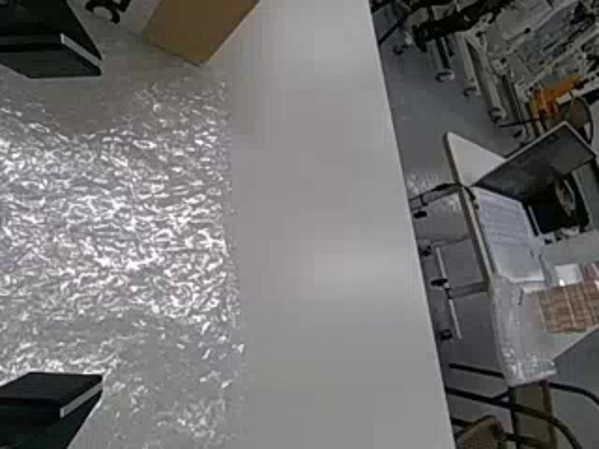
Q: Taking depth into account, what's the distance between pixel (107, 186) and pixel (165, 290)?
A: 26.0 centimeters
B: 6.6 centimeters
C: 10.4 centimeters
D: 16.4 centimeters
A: B: 6.6 centimeters
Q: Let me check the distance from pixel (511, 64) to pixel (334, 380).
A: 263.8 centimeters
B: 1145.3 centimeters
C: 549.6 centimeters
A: C: 549.6 centimeters
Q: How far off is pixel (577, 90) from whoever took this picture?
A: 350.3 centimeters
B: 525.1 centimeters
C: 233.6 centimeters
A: B: 525.1 centimeters
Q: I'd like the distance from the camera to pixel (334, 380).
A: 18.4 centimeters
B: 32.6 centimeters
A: B: 32.6 centimeters
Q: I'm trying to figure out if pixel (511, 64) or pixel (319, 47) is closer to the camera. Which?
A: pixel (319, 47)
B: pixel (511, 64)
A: A: pixel (319, 47)
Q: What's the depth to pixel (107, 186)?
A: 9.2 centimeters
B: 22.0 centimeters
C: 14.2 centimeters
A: B: 22.0 centimeters
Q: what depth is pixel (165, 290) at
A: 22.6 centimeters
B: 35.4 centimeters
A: A: 22.6 centimeters
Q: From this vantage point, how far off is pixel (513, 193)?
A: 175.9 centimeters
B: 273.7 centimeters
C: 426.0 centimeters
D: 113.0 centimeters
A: D: 113.0 centimeters
